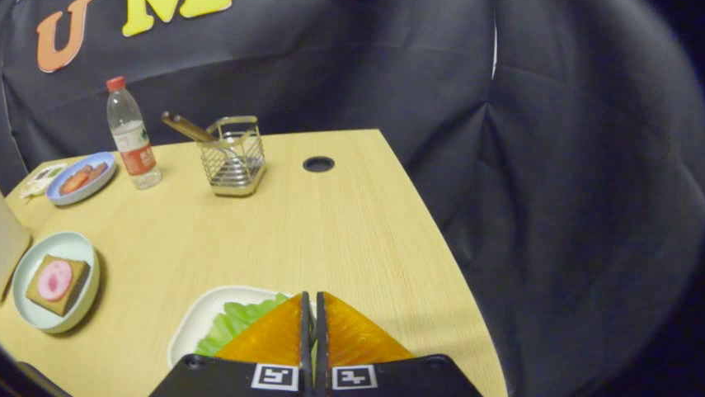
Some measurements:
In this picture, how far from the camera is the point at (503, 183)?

674 mm

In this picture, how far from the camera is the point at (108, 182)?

384 mm

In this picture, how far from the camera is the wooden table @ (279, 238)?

319 mm

